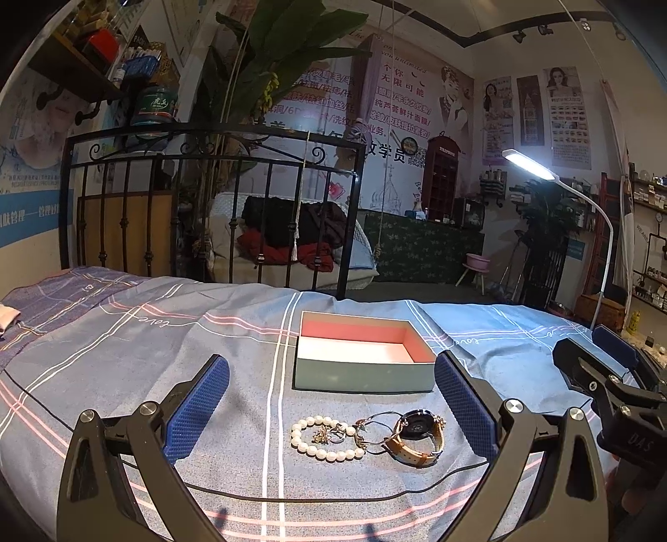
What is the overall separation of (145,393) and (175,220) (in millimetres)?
744

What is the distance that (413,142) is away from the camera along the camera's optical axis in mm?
2822

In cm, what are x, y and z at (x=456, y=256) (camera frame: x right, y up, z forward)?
(153.4, 30.5, 293.2)

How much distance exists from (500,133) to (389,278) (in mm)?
2713

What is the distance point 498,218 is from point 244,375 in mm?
3574

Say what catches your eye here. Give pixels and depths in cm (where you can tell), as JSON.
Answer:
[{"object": "pearl bracelet", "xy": [331, 456]}, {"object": "brown-strap watch", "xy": [417, 436], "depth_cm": 23.4}, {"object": "open grey-green box", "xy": [361, 357]}, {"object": "black cable", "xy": [333, 500]}]

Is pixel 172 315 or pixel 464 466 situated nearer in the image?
pixel 464 466

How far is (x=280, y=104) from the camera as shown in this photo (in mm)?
2216

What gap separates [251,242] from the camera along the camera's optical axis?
1.469m

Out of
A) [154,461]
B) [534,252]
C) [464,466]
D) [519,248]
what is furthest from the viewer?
[519,248]

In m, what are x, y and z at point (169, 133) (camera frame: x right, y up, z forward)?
(-0.583, 0.524, 0.660)

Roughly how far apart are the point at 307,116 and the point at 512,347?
278.3 cm

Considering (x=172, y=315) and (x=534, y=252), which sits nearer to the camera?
(x=172, y=315)

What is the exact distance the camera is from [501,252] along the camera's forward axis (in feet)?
9.194

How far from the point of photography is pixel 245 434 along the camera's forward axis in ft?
0.677

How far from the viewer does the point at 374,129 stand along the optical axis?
8.588 feet

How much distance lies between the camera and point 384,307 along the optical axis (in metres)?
0.618

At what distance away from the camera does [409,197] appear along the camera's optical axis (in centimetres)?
300.3
